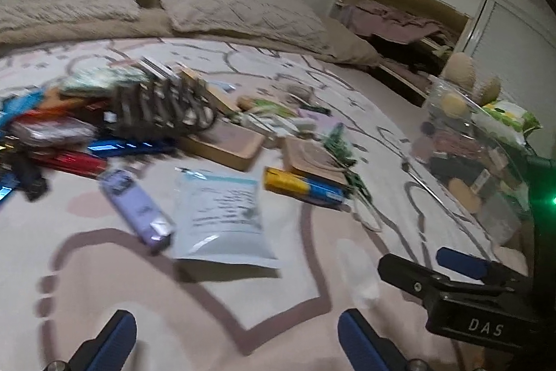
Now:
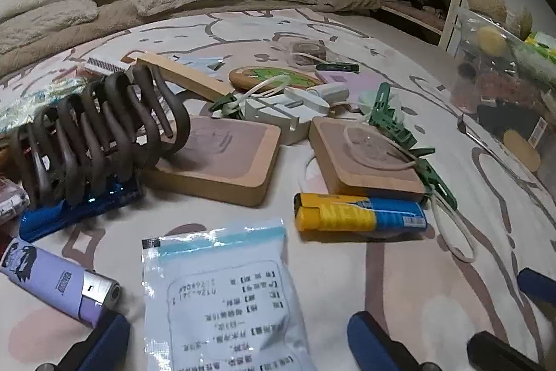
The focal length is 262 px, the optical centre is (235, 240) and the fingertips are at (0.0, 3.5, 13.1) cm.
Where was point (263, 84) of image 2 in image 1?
[258, 109]
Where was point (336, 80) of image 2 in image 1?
[310, 117]
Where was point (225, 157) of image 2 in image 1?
[230, 142]
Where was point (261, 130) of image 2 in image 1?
[253, 134]
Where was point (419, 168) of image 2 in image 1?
[348, 175]
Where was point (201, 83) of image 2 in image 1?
[219, 99]
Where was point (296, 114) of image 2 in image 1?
[276, 131]
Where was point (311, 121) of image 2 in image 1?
[284, 137]
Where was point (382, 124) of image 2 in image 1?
[330, 147]
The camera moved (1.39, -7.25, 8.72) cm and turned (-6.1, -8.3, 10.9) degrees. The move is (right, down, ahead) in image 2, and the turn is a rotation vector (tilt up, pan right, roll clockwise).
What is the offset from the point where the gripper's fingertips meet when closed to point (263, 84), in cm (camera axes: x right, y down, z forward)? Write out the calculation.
In image 1: (258, 109)
Lens distortion: significant, but it mostly cancels in the depth
Corrected for the turn = (258, 109) rotated by (6.1, 8.3, -10.9) degrees = (269, 63)
Shift in y = 63 - 84 = -21 px
Pixels from centre = 63 - 240 = -177 px
Depth = (focal length * move down - pixels from centre * move ahead) / shift = (262 * (-7.25) - (-177) * 8.72) / (-21) = (-1899.5 - (-1543.44)) / (-21) = -356.06 / (-21) = 17.0 cm
Right of the camera ~ 2.1 cm
Down from the camera ~ -11.6 cm
From the fingertips = (right, down, depth) - fingertips = (2.1, -11.6, 17.0) - (0.0, 3.5, 13.1) = (2.1, -15.1, 3.9) cm
Is that point where the fingertips would close? no
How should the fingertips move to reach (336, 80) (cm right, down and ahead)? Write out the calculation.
In image 1: (310, 117)
Lens distortion: too large to triangulate
Depth ~ 22.0 cm
Right of the camera ~ 10.5 cm
Down from the camera ~ -16.6 cm
From the fingertips = (right, down, depth) - fingertips = (10.5, -16.6, 22.0) - (0.0, 3.5, 13.1) = (10.5, -20.1, 8.9) cm
Is that point where the fingertips would close? no
